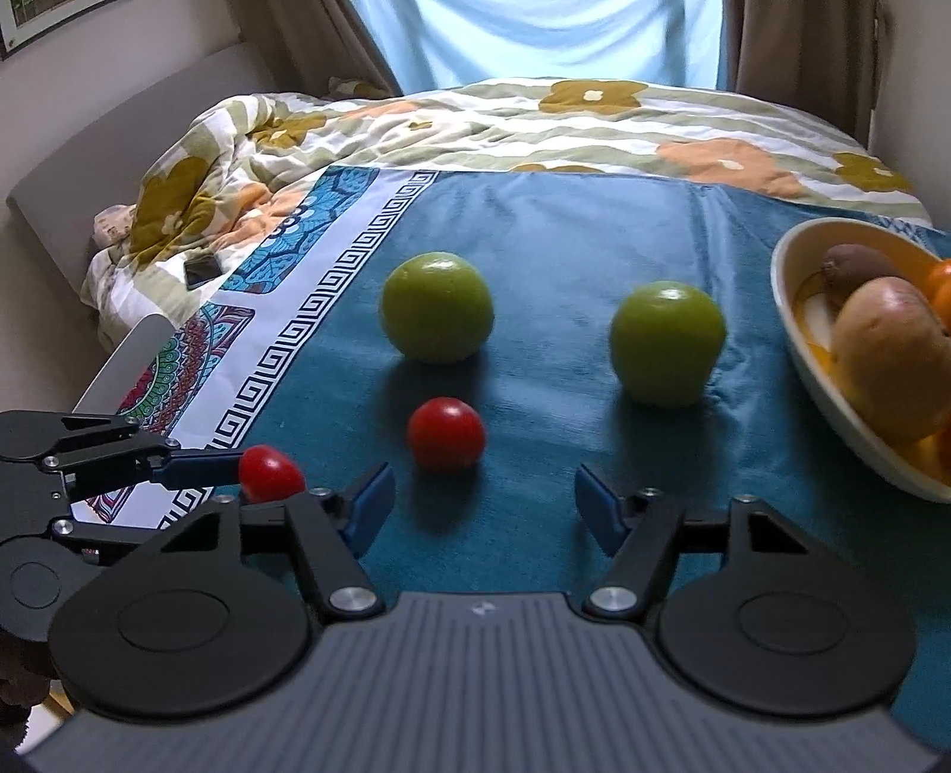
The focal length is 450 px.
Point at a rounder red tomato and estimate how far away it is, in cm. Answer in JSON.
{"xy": [447, 433], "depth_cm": 17.3}
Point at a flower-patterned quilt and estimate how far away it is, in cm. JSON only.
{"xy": [249, 159], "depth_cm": 93.2}
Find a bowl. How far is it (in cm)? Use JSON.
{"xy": [813, 333], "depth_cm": 19.1}
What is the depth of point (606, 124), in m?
0.854
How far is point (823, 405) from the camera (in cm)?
14.7
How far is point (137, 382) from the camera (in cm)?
25.4
